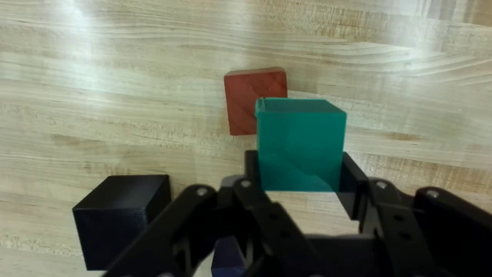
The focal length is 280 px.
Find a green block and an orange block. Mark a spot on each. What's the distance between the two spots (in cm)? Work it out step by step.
Green block: pixel (301, 150), depth ≈ 14.8 cm
Orange block: pixel (245, 86), depth ≈ 22.0 cm
Gap in the image plane ≈ 5.6 cm
Depth gap = 22.0 − 14.8 = 7.2 cm
Distance = √(gap in the image plane² + depth gap²) = √(5.6² + 7.2²) = 9.1 cm
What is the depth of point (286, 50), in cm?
26.1
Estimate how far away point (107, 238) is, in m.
0.25
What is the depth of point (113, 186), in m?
0.28
